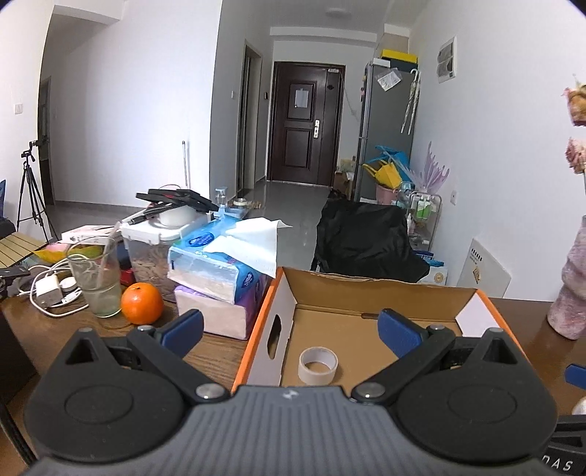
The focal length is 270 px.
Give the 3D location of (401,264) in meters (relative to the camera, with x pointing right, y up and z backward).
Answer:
(0.558, -0.103, -1.312)

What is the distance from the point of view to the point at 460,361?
3.16 inches

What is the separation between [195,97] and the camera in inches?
88.95

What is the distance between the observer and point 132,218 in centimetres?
39.2

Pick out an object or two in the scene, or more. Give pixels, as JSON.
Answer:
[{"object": "glass", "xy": [96, 280]}]

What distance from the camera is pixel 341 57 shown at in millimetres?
3712

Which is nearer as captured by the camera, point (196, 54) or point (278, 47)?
point (196, 54)

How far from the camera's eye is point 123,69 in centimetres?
215.5

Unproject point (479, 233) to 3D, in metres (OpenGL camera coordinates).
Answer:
(1.014, 0.060, -1.226)

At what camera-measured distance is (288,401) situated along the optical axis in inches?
2.20

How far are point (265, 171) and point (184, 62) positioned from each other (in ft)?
8.811

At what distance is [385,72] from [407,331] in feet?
9.918

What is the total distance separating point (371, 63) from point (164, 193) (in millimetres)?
2848

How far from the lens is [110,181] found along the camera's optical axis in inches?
107.10

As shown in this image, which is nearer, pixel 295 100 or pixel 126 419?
pixel 126 419

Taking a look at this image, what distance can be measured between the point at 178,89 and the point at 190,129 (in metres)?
0.454

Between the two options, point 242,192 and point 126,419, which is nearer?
point 126,419

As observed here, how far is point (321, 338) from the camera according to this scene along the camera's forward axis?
0.370 metres
